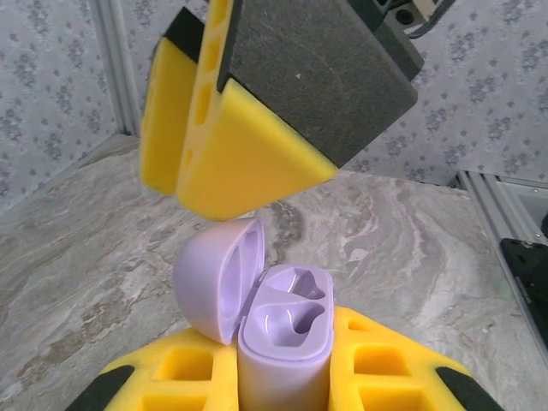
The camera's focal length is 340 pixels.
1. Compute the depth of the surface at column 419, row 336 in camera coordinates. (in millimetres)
373 millimetres
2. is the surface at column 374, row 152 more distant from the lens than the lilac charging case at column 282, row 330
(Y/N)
Y
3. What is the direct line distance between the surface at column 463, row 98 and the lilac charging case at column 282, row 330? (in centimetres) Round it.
65 centimetres
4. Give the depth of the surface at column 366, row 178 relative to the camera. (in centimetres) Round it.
63 centimetres
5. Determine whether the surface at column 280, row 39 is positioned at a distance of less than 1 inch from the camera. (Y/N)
N
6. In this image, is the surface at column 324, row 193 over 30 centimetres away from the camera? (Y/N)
Y
